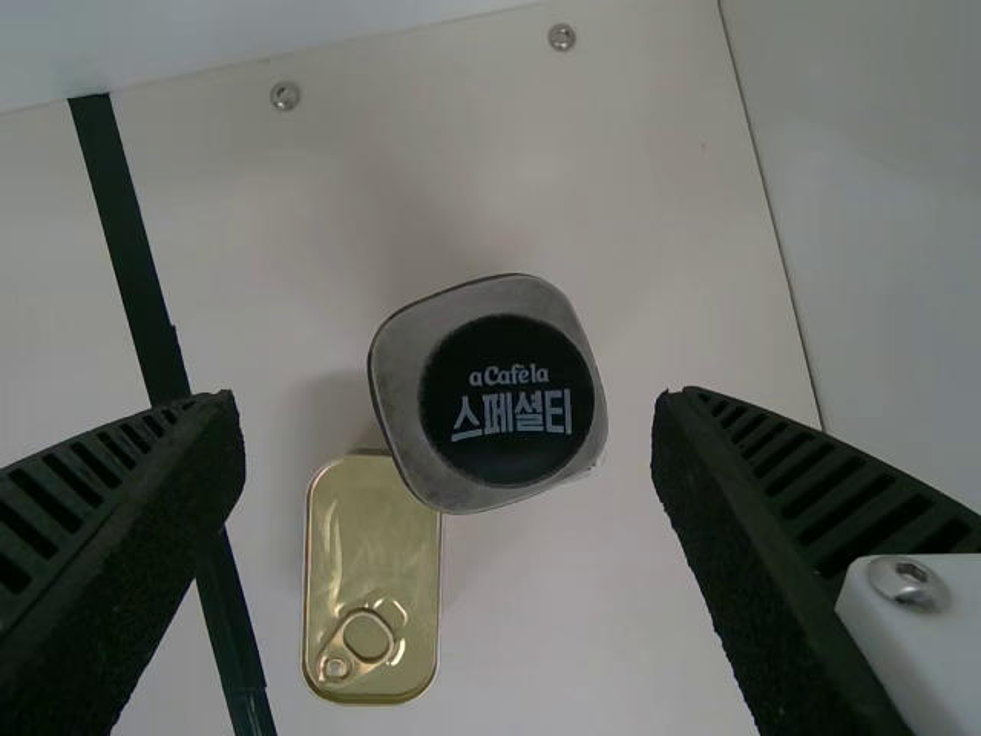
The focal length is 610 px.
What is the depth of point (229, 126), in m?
0.286
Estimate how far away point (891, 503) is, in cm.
7.5
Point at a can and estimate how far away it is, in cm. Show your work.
Position in the image: (370, 652)
Opposite edges: (367, 704), (377, 453)
Span in the image = sqrt((377 - 367)**2 + (704 - 453)**2) = 251 px
True span ~ 10.3 cm
Depth = focal length * true span / span in the image = 610 * 10.3 / 251 = 25.0 cm
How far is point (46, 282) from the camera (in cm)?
27.9
